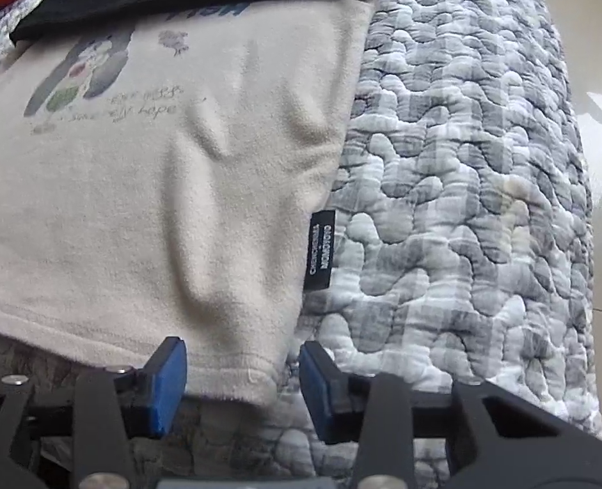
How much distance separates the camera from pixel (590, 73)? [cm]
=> about 78.0 centimetres
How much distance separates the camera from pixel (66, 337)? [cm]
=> about 20.0 centimetres
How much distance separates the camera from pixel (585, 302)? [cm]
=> about 21.0 centimetres
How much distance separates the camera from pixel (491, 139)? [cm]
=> about 22.3 centimetres
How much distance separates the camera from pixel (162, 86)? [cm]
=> about 29.8 centimetres
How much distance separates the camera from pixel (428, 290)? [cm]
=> about 18.4 centimetres
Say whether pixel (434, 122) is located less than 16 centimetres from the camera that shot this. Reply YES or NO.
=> NO
